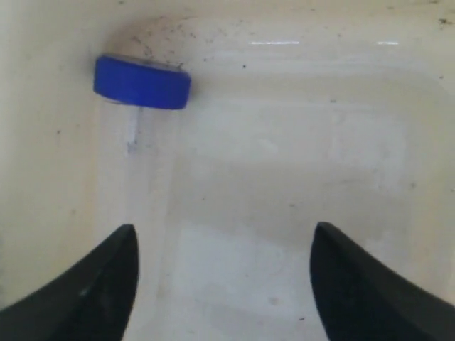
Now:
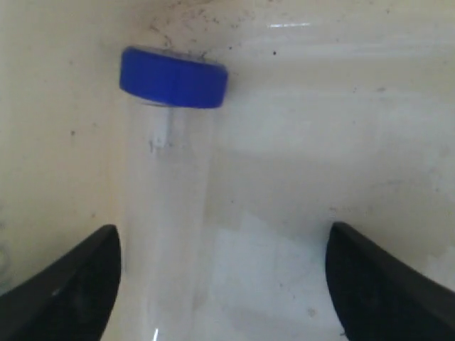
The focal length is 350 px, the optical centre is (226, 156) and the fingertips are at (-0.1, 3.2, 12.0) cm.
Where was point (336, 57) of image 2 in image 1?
[296, 71]
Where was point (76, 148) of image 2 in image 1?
[61, 148]
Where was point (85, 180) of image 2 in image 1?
[68, 177]
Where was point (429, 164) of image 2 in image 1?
[374, 166]
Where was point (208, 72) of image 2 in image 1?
[173, 79]
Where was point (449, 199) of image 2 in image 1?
[390, 195]
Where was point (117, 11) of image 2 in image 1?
[105, 24]
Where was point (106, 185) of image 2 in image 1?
[86, 183]
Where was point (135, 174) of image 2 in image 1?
[107, 172]
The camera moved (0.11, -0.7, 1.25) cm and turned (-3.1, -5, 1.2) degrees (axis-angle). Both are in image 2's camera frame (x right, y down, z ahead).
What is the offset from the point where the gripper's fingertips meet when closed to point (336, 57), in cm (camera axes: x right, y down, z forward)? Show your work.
In image 1: (296, 71)
Lens distortion: small
Corrected for the turn = (296, 71) rotated by (3.1, 5, -1.2) degrees = (328, 47)
Parallax in y = 47 − 57 = -10 px
Pixels from centre = 47 − 156 = -109 px
Depth = (focal length × move down − pixels from centre × move ahead) / parallax = (350 × (-0.7) − (-109) × 1.25) / (-10) = (-245 − (-136.25)) / (-10) = -108.75 / (-10) = 10.9 cm
Right of the camera = (x − centre x) × depth / focal length = (336 − 226) × 10.9 / 350 = 3.4 cm
Down from the camera = (y − centre y) × depth / focal length = (57 − 156) × 10.9 / 350 = -3.1 cm
Offset = (right, down, depth) − fingertips = (3.4, -3.1, 10.9) − (-0.1, 3.2, 12.0) = (3.5, -6.3, -1.1) cm
Between the fingers? no
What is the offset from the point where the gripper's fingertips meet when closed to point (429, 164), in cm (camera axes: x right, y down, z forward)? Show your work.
In image 1: (374, 166)
Lens distortion: small
Corrected for the turn = (374, 166) rotated by (3.1, 5, -1.2) degrees = (411, 144)
Parallax in y = 144 − 164 = -20 px
Pixels from centre = 144 − 156 = -12 px
Depth = (focal length × move down − pixels from centre × move ahead) / parallax = (350 × (-0.7) − (-12) × 1.25) / (-20) = (-245 − (-15)) / (-20) = -230 / (-20) = 11.5 cm
Right of the camera = (x − centre x) × depth / focal length = (429 − 226) × 11.5 / 350 = 6.7 cm
Down from the camera = (y − centre y) × depth / focal length = (164 − 156) × 11.5 / 350 = 0.3 cm
Offset = (right, down, depth) − fingertips = (6.7, 0.3, 11.5) − (-0.1, 3.2, 12.0) = (6.8, -2.9, -0.5) cm
Between the fingers? no
